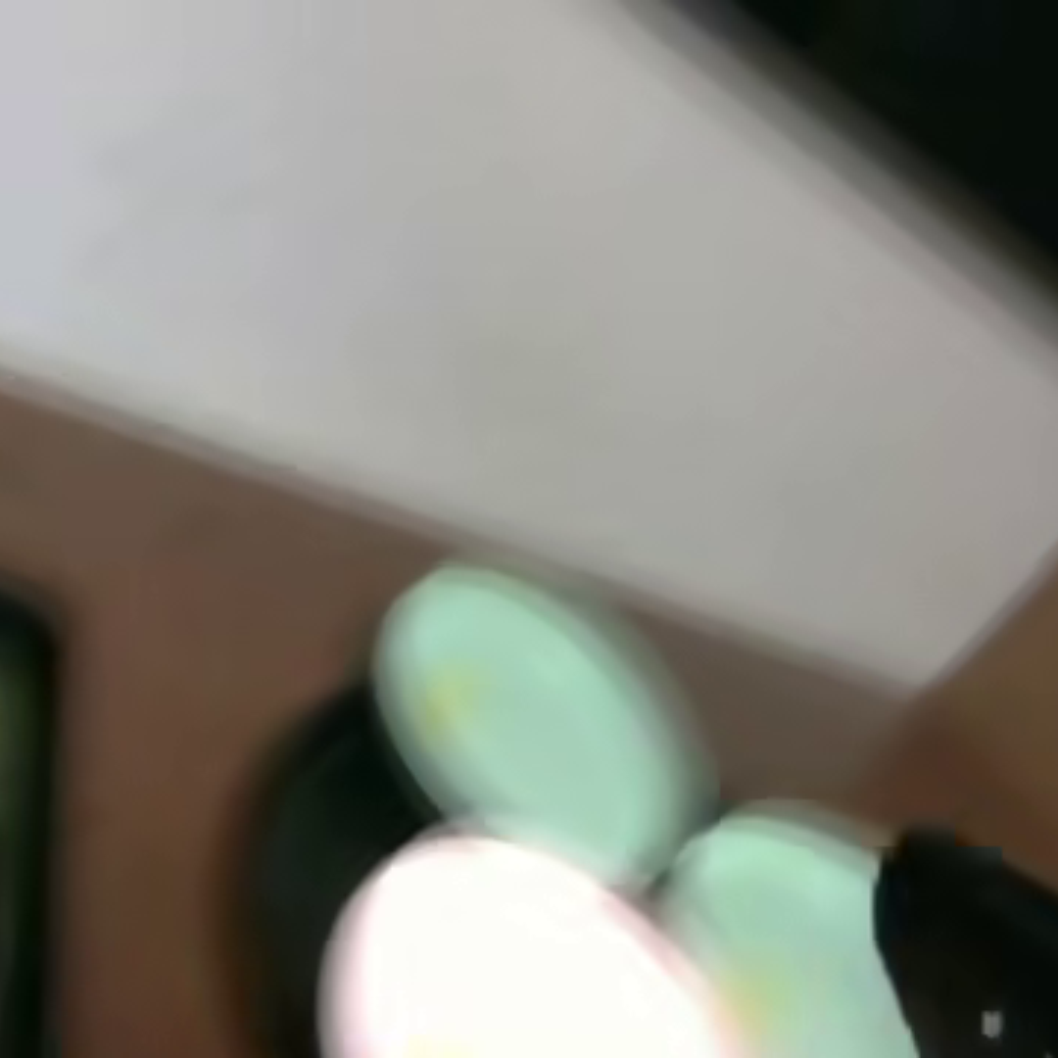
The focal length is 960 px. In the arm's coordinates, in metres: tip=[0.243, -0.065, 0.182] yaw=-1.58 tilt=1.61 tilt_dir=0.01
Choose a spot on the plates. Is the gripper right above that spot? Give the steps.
Plates: at (509, 721)
Where the gripper would land: below the image
Gap right in the image ~ 0.139 m
Gap up in the image ~ 0.341 m
Image right, in the arm's axes = (cos(yaw), sin(yaw)) = (cos(-1.58), sin(-1.58)) = (-0.009, -1.000)
Image up, in the arm's axes = (-sin(yaw), cos(yaw)) = (1.000, -0.009)
Move = gap right * image right + gap up * image up = 0.139 * (-0.009, -1.000) + 0.341 * (1.000, -0.009) = (0.340, -0.142) m
Target = tip + move = (0.243, -0.065) + (0.340, -0.142) = (0.583, -0.207) m
Distance to move = sqrt(0.340**2 + (-0.142)**2) = 0.368 m
Lined up (within 0.02 m)? 0.368 >= 0.02, so no
